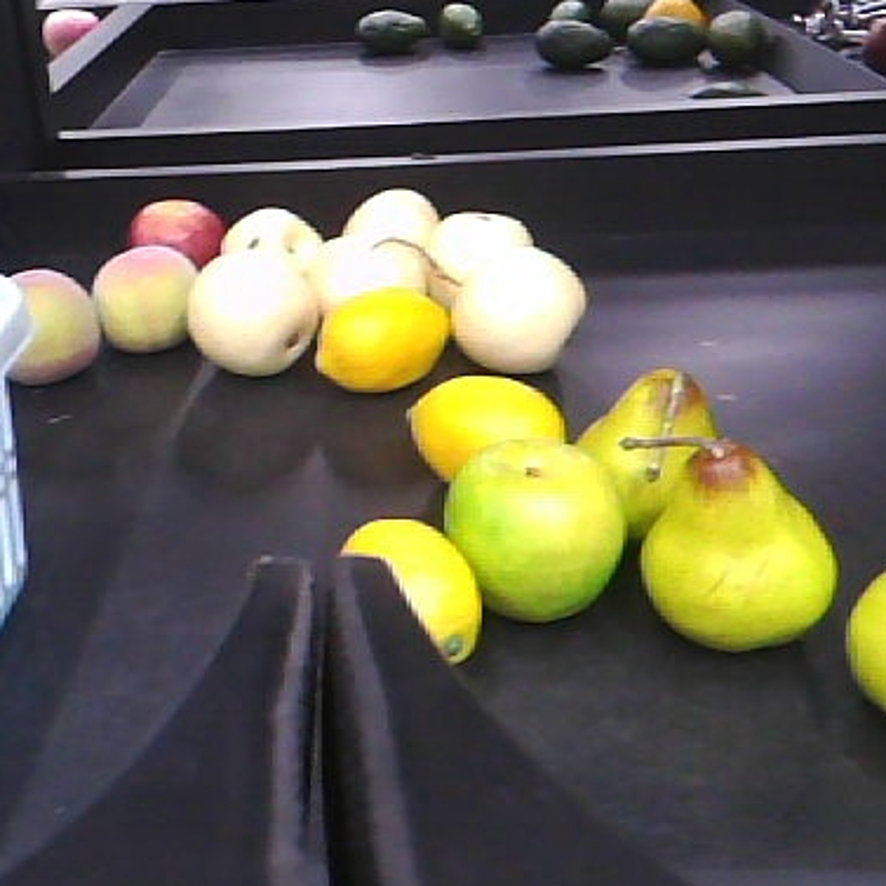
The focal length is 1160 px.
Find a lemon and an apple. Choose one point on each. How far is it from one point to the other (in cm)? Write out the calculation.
Lemon: at (435, 576), depth ≈ 48.8 cm
Apple: at (534, 518), depth ≈ 49.9 cm
Offset across the image ≈ 4.9 cm
Depth offset = 49.9 − 48.8 = 1.1 cm
Distance = √(offset across the image² + depth offset²) = √(4.9² + 1.1²) = 5.0 cm
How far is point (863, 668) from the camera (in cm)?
45.4
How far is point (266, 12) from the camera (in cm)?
173.8
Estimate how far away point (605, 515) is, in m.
0.502
